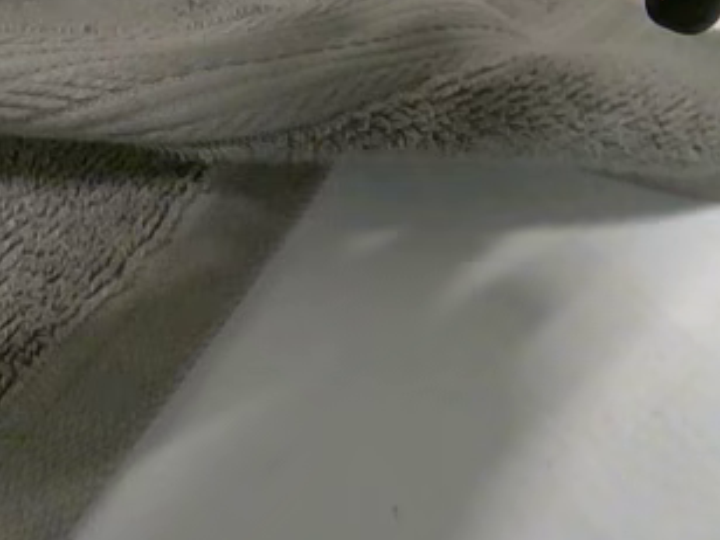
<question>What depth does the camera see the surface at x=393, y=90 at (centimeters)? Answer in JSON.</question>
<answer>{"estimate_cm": 20.4}</answer>
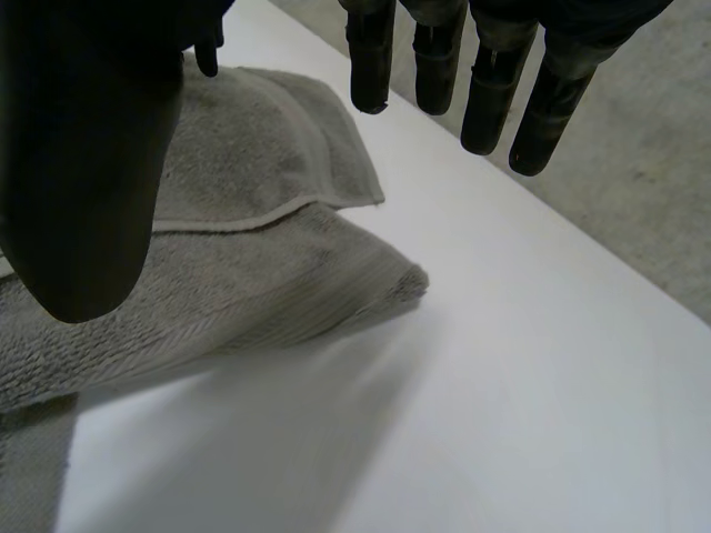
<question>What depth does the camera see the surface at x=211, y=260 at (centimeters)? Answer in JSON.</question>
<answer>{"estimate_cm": 25.6}</answer>
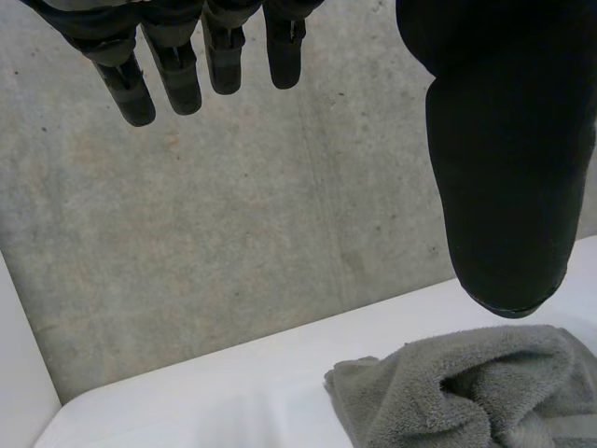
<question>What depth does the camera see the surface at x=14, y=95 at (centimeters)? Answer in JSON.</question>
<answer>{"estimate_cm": 59.1}</answer>
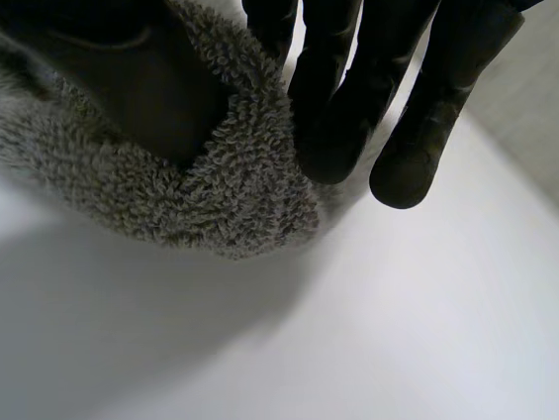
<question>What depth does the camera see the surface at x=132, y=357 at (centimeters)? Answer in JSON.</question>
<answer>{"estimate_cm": 13.9}</answer>
